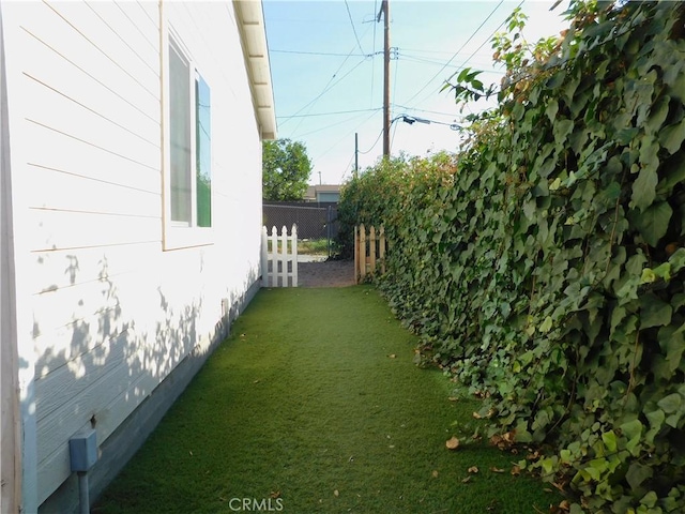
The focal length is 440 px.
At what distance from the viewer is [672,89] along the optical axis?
60.4 inches

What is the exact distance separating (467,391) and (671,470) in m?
1.91

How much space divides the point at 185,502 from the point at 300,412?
1147 millimetres

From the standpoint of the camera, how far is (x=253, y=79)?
29.0 ft

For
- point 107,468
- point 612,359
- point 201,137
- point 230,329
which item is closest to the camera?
point 612,359

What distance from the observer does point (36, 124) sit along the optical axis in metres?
1.72

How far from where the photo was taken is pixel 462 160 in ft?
12.4

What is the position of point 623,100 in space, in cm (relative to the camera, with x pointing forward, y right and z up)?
(180, 114, 64)

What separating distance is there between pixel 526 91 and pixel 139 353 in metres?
2.82

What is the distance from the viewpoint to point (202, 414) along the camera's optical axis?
3283mm

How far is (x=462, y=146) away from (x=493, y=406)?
2.04 metres

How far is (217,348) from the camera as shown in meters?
4.98

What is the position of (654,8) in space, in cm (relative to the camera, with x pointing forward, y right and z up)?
(164, 116, 92)

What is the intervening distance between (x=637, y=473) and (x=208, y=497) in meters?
1.97

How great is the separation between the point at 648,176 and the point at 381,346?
367cm

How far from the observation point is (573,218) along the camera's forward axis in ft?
6.60

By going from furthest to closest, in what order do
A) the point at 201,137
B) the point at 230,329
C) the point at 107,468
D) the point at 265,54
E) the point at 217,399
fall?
the point at 265,54
the point at 230,329
the point at 201,137
the point at 217,399
the point at 107,468

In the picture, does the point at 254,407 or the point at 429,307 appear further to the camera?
the point at 429,307

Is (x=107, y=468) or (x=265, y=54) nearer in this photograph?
(x=107, y=468)

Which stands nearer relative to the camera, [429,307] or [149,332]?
[149,332]

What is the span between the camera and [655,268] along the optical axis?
158 centimetres

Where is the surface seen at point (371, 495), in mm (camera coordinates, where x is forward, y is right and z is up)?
(2320, 154, -1248)

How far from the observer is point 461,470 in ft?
8.31
